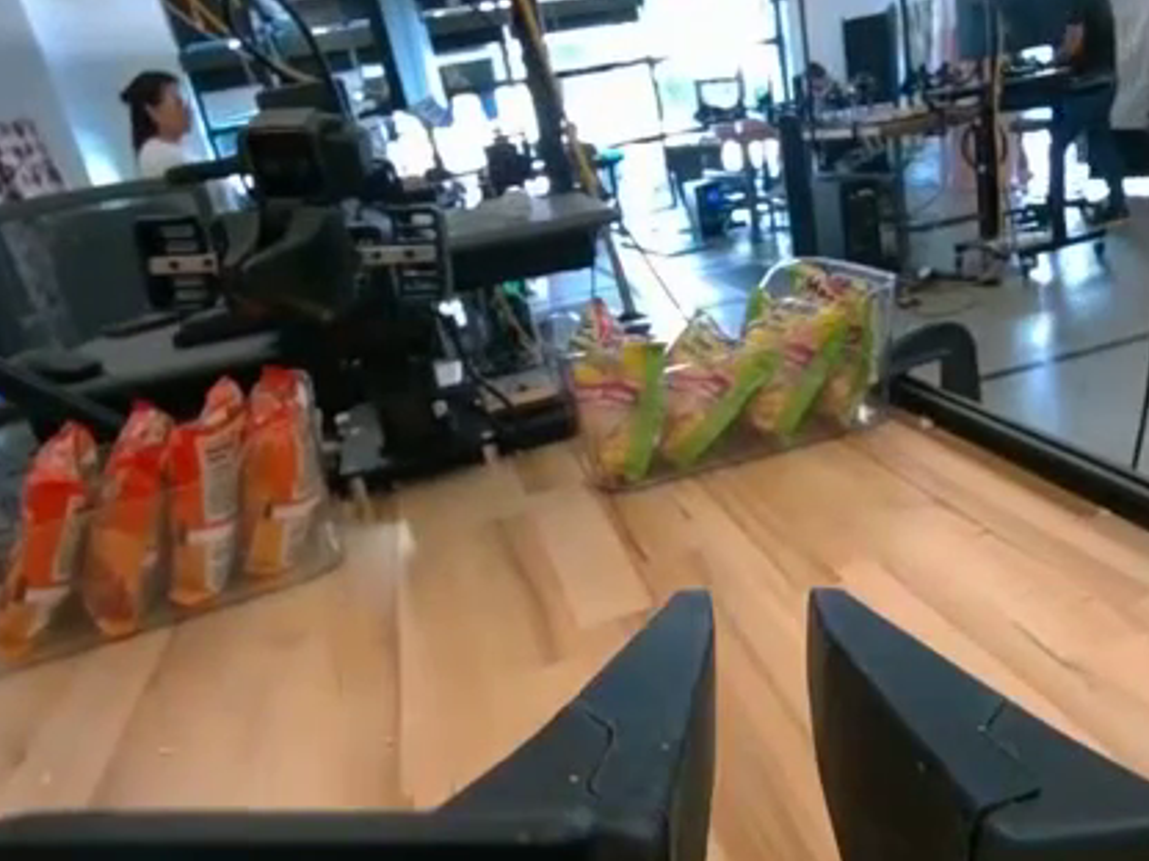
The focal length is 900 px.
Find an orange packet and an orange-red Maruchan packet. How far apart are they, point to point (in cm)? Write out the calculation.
Orange packet: pixel (208, 437), depth ~ 55.6 cm
Orange-red Maruchan packet: pixel (62, 473), depth ~ 54.0 cm
Gap across the image ~ 8.5 cm
Depth gap = 55.6 - 54.0 = 1.6 cm
Straight-line distance = sqrt(gap across the image**2 + depth gap**2) = sqrt(8.5**2 + 1.6**2) = 8.6 cm
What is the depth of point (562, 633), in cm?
47.3
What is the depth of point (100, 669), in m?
0.518
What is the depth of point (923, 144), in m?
4.689
